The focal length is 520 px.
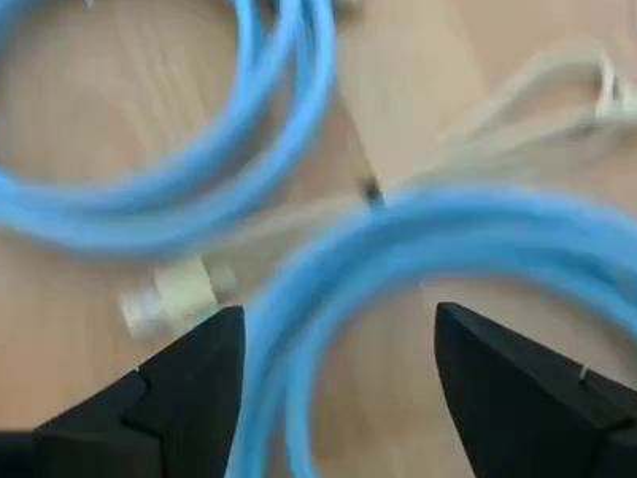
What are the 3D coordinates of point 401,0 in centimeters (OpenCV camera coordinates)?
(3.0, -8.9, 19.1)

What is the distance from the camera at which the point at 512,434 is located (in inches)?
3.04

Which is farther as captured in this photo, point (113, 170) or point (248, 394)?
point (113, 170)

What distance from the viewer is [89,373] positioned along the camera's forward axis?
15.9 centimetres

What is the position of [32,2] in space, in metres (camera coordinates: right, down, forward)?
(-0.116, -0.096, 0.198)

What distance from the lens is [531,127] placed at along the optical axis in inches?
6.88

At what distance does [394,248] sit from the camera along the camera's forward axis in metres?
0.153

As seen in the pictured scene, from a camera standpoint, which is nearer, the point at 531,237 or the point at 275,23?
the point at 531,237

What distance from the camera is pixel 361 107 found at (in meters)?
0.180

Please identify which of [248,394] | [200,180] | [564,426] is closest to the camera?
[564,426]

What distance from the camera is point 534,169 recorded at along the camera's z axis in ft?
0.560

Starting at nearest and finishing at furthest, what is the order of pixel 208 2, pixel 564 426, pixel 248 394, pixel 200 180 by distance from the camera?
pixel 564 426 → pixel 248 394 → pixel 200 180 → pixel 208 2

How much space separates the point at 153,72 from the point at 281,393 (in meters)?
0.126

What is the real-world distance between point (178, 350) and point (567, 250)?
11.7cm

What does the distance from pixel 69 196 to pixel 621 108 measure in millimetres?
182

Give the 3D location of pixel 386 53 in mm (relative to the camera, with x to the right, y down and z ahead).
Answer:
(24, -67, 186)

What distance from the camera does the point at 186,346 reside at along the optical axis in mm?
81

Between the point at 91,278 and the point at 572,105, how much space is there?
0.172 metres

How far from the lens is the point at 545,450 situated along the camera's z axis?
6.9 cm

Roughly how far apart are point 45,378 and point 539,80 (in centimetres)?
19.3

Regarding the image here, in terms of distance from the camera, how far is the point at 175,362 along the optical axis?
75 millimetres

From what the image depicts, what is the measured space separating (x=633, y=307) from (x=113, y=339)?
0.156 meters
